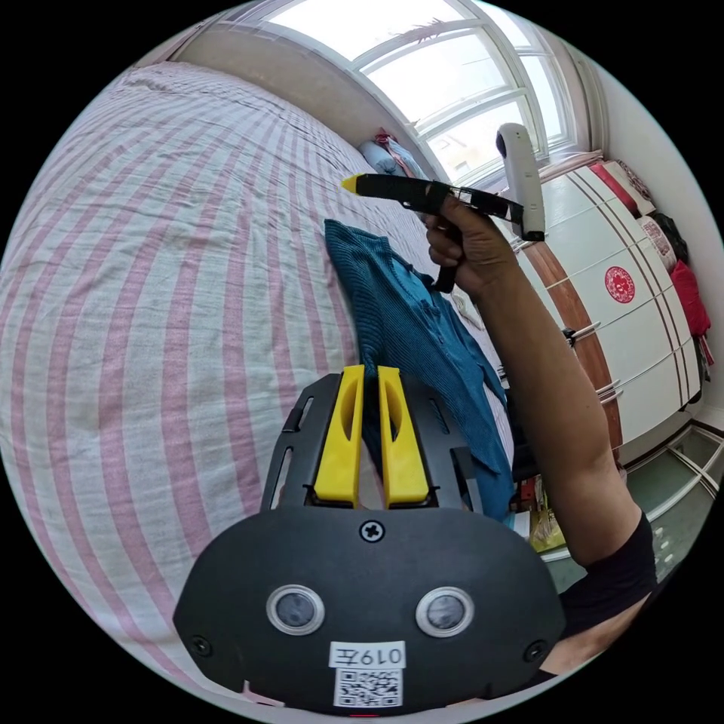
Input: Please estimate how far the surface at (x=437, y=348) lies from the surface at (x=532, y=486). Answer in centimetres. A rough figure will do. Digits only.
Output: 274
Input: Please estimate how far the surface at (x=237, y=203) lies from the surface at (x=261, y=222). Answer in centimetres. A rough figure will do. Digits only.
Output: 5
Input: Please estimate how far the surface at (x=359, y=274) lies from the surface at (x=374, y=224). Answer in centimetres. A rough figure will do. Digits only.
Output: 36
Input: Judging by depth only, is the surface at (x=221, y=432) nearer to the viewer than the surface at (x=237, y=203)? (Y/N)
Output: Y
Input: Where along the depth axis is the surface at (x=261, y=222), counting from the camera? Answer in centimetres. A rough figure will do. Digits only.
Output: 23
